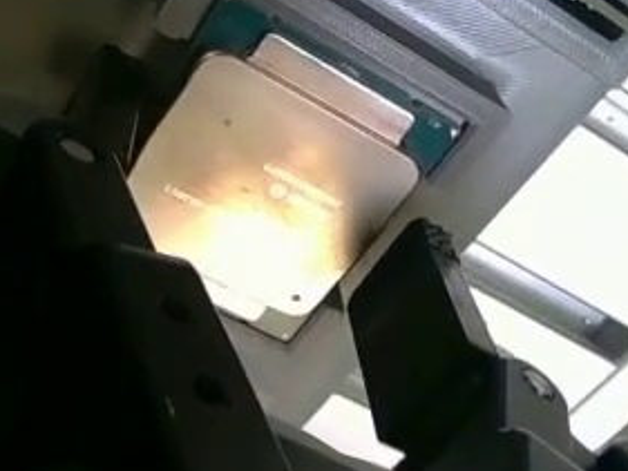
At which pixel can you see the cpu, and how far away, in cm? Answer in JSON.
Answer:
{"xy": [273, 206], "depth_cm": 14.7}

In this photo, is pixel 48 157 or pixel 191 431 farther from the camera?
pixel 48 157

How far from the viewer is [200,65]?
132 millimetres

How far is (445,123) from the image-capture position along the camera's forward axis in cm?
14.5

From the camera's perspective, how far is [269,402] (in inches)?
7.18

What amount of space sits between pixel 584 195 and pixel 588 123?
0.016 m

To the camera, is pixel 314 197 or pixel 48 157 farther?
pixel 314 197

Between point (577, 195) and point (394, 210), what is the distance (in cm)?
4.6

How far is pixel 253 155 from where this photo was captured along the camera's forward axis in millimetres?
141

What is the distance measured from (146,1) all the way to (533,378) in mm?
83

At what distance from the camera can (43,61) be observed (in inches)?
5.65

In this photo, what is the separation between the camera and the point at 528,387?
0.413ft

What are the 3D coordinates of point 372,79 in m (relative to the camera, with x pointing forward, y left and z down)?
(0.141, -0.009, -0.025)

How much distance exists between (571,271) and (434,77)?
0.066 m

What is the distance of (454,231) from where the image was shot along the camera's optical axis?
6.64 inches

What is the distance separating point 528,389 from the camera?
0.125 metres

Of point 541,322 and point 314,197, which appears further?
point 541,322

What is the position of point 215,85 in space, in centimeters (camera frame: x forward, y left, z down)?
(13.4, 1.5, -2.3)
